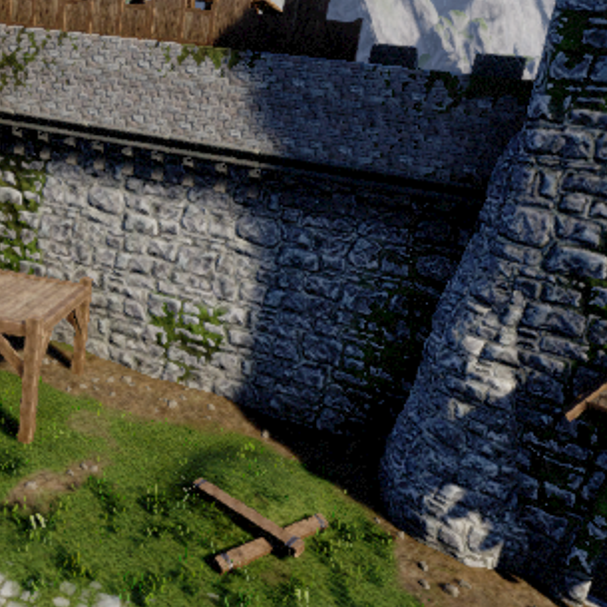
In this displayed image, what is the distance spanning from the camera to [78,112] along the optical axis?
17929 mm

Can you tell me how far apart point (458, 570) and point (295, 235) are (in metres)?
8.96

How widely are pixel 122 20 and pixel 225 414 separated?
12.0 meters

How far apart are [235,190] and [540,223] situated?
7.94 m

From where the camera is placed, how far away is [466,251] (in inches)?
605

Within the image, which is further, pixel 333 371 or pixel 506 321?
pixel 333 371

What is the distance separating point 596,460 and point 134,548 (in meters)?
9.60

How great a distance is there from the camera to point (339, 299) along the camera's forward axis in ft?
58.7

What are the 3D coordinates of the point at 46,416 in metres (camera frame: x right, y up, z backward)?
(-6.98, -3.06, -16.46)

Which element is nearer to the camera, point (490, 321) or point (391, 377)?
point (490, 321)

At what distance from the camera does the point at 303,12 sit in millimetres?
16551

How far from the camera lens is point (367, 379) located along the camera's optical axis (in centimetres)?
1823

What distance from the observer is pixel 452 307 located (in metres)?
15.1

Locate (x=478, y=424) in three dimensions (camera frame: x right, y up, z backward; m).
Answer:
(3.69, -2.62, -14.91)

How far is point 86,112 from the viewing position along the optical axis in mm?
17864

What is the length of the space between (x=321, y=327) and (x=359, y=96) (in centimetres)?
626

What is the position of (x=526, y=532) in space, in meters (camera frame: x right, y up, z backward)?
(4.71, -4.96, -15.12)

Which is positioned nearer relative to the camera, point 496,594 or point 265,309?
point 496,594

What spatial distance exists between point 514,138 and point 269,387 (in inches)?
367

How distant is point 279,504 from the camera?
49.1ft

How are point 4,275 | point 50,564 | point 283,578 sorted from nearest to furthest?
point 50,564 < point 283,578 < point 4,275

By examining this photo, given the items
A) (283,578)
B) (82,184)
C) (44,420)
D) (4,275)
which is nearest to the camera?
(283,578)

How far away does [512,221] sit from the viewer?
14193 mm
